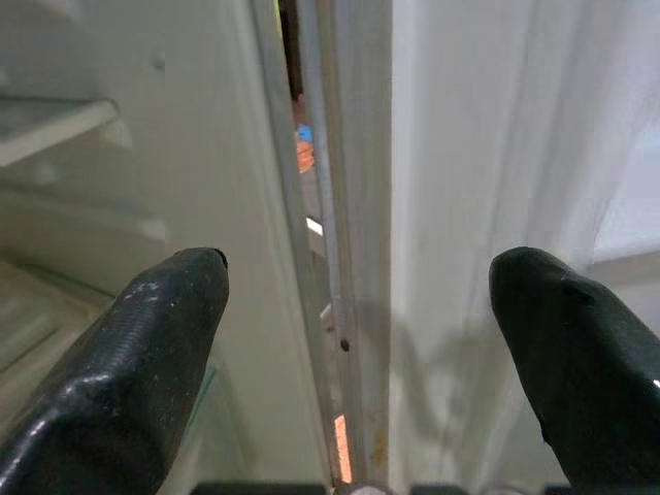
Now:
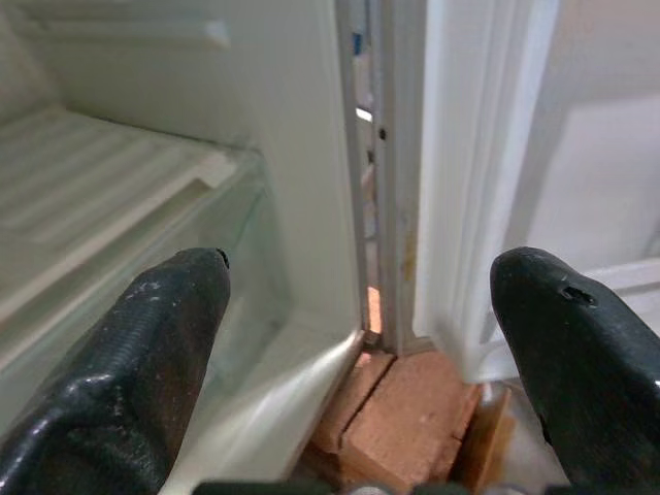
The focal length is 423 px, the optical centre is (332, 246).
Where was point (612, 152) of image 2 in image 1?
hidden
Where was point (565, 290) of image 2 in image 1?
on the gripper
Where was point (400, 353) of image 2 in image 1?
out of view
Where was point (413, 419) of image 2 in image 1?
out of view
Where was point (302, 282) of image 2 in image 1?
[262, 449]
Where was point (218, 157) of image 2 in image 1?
hidden
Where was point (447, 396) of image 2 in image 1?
out of view
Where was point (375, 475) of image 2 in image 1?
out of view
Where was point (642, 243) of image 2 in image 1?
hidden
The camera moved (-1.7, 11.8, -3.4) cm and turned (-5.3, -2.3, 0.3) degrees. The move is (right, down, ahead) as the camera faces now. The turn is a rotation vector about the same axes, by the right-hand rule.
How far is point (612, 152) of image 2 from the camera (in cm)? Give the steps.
In image 1: hidden, so can't triangulate
Estimated depth ≈ 31.7 cm
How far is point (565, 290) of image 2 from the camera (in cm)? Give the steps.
In image 1: it moves with the camera, so can't triangulate
Estimated depth ≈ 7.5 cm
